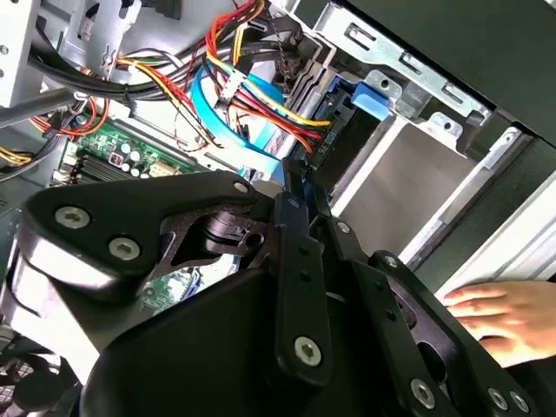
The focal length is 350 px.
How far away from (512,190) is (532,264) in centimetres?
30.9

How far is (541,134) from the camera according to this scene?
141mm

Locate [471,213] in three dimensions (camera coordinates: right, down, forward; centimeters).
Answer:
(9.0, 0.3, 15.8)

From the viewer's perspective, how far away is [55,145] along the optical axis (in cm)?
29.7

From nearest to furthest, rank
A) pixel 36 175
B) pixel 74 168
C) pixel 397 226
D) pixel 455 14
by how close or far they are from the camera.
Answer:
1. pixel 455 14
2. pixel 397 226
3. pixel 74 168
4. pixel 36 175

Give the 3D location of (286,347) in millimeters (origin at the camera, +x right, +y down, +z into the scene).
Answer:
(2, 25, 62)

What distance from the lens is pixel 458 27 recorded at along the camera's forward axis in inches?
4.89

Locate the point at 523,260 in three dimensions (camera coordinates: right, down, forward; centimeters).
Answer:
(28.0, 6.0, 38.5)

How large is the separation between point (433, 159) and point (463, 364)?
0.160m

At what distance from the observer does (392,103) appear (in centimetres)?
15.3

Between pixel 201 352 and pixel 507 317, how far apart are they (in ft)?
1.369

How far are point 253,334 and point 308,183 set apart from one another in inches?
3.46

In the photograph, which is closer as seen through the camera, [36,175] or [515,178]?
[515,178]

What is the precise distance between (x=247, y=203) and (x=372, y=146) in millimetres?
84

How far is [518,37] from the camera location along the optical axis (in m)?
0.125

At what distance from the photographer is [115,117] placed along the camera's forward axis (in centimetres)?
30.0

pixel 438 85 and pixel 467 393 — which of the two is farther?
pixel 438 85

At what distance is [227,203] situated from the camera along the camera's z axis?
10.3 cm

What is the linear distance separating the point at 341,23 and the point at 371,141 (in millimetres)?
56

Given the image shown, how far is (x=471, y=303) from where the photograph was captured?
0.378m

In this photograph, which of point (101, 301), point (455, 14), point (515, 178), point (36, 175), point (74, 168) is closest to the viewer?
point (101, 301)

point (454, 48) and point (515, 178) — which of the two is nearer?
point (454, 48)

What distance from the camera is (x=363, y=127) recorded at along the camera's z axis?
160 millimetres
